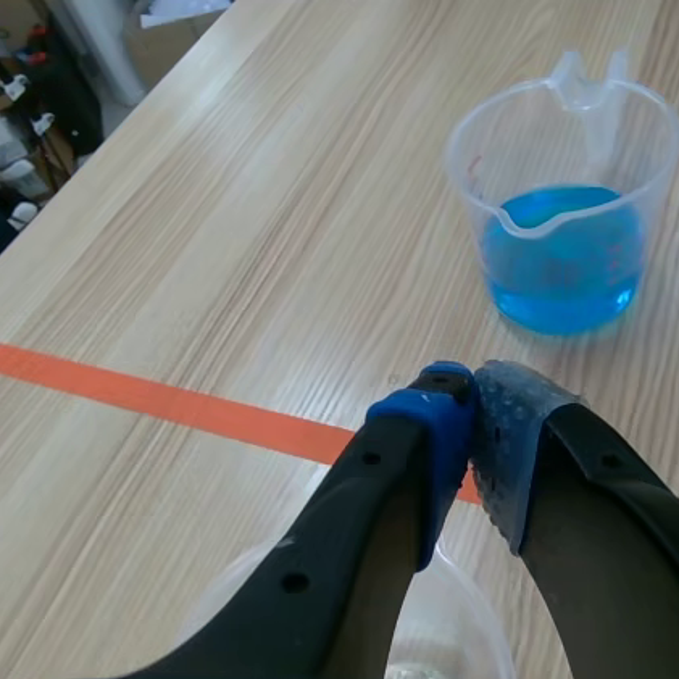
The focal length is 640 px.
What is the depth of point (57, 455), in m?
0.33
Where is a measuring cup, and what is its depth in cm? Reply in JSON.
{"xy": [562, 162], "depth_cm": 30.9}
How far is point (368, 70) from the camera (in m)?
0.49
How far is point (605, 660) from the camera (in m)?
0.08
